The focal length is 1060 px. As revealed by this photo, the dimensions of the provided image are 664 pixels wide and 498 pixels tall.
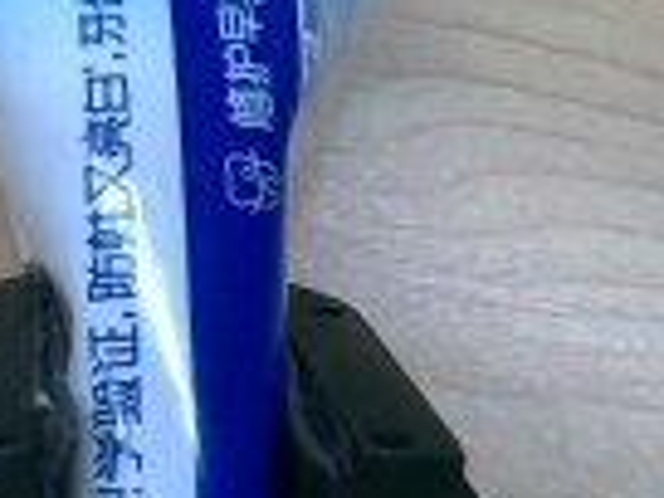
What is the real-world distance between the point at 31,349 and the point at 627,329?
0.076 m

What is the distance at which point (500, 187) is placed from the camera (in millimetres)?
137

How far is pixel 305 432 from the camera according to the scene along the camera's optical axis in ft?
0.276

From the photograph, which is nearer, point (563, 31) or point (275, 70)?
point (275, 70)

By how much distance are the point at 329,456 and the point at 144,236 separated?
0.022m

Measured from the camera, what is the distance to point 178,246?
82mm

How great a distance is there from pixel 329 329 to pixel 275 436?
0.044ft

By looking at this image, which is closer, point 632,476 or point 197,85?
point 197,85

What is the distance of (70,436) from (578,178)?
0.079 metres

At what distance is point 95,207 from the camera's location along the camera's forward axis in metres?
0.081

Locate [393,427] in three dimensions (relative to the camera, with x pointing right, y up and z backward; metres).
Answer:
(0.004, -0.013, -0.080)

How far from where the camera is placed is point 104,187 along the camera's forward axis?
81 millimetres

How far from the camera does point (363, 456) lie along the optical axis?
7.6cm

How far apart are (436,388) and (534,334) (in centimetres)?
1.3

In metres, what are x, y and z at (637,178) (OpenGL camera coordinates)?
(0.035, 0.008, -0.140)

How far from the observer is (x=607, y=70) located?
14.3 centimetres

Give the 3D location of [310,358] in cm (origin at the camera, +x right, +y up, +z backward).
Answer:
(-0.2, -0.9, -8.9)

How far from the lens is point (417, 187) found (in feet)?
0.444

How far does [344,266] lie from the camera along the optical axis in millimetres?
131

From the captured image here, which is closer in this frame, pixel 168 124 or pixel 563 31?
pixel 168 124
